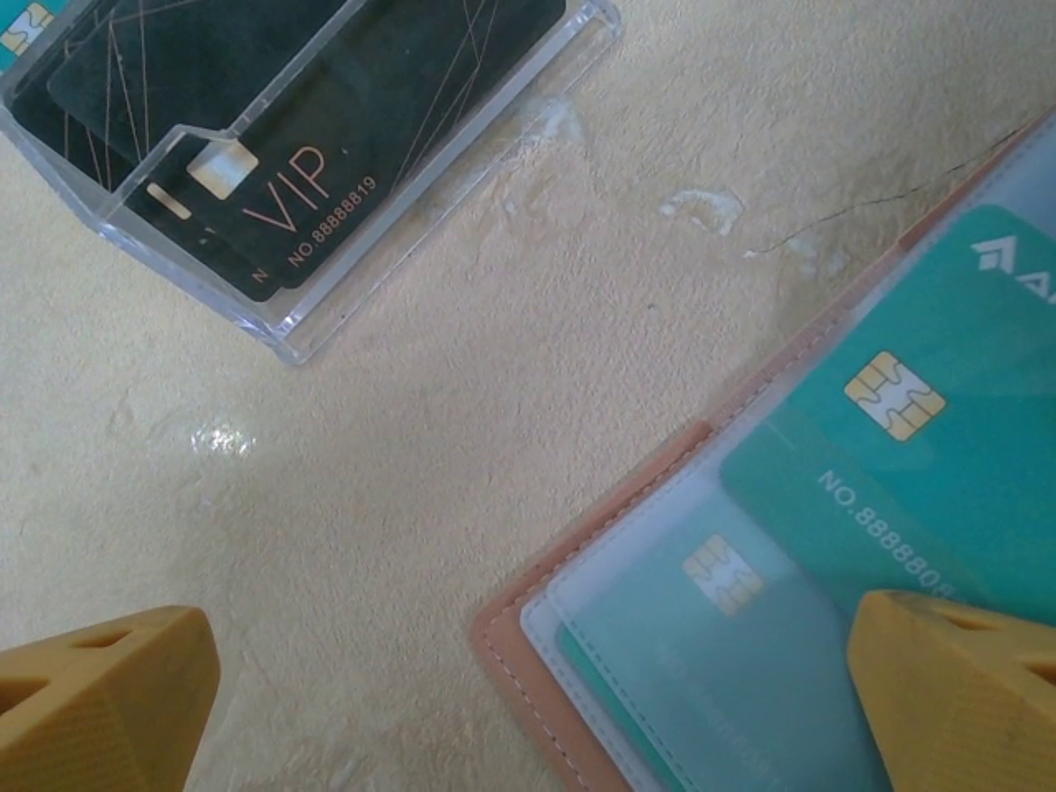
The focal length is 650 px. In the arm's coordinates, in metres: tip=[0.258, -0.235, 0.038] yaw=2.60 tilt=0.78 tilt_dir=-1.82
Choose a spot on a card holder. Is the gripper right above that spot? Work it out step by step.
Card holder: at (596, 733)
Going straight down, the gripper lands at: (554, 619)
Gap right in the picture: about 0.006 m
Gap up in the picture: about -0.017 m
Picture right, in the arm's axes = (cos(yaw), sin(yaw)) = (cos(2.60), sin(2.60)) = (-0.857, 0.516)
Picture up, in the arm's axes = (-sin(yaw), cos(yaw)) = (-0.516, -0.857)
Move = gap right * picture right + gap up * picture up = 0.006 * (-0.857, 0.516) + (-0.017) * (-0.516, -0.857) = (0.004, 0.018) m
Goal = tip + move = (0.258, -0.235) + (0.004, 0.018) = (0.262, -0.217) m
Length of the move = sqrt(0.004^2 + 0.018^2) = 0.018 m
Lined up (within 0.02 m)? 0.018 < 0.02, so yes
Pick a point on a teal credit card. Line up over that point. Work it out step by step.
Teal credit card: at (900, 471)
Going straight down, the gripper lands at: (554, 619)
Gap right in the picture: about 0.056 m
Gap up in the picture: about 0.023 m
Picture right, in the arm's axes = (cos(yaw), sin(yaw)) = (cos(2.60), sin(2.60)) = (-0.857, 0.516)
Picture up, in the arm's axes = (-sin(yaw), cos(yaw)) = (-0.516, -0.857)
Move = gap right * picture right + gap up * picture up = 0.056 * (-0.857, 0.516) + 0.023 * (-0.516, -0.857) = (-0.060, 0.009) m
Goal = tip + move = (0.258, -0.235) + (-0.060, 0.009) = (0.198, -0.226) m
Length of the move = sqrt((-0.060)^2 + 0.009^2) = 0.061 m
Lined up before the move (within 0.02 m)? 0.061 >= 0.02, so no
